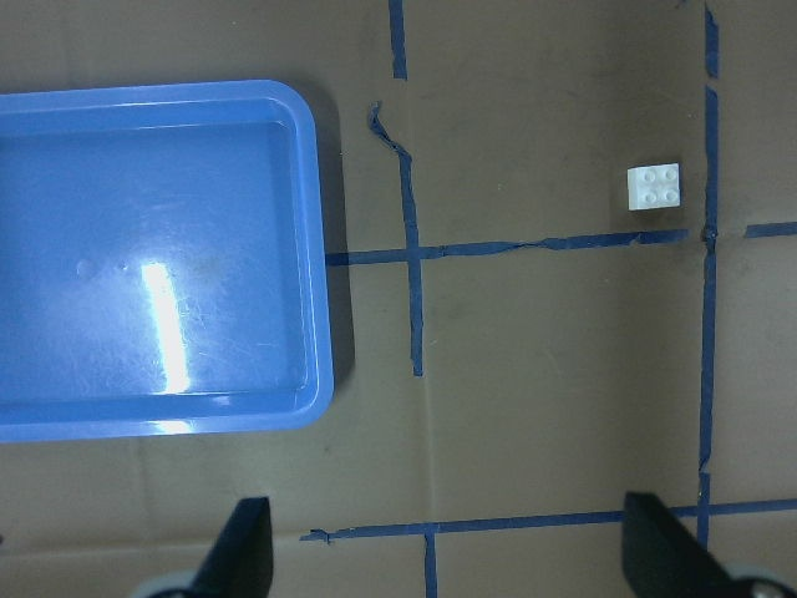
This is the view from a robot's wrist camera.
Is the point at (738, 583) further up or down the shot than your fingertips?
The point at (738, 583) is further down in the shot.

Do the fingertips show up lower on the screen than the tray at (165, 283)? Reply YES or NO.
YES.

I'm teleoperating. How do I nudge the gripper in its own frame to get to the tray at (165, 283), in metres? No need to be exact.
The TCP reaches the tray at (165, 283) after a tool-frame translation of 0.20 m to the left, 0.04 m up and 0.31 m forward.

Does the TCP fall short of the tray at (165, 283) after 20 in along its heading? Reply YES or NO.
NO

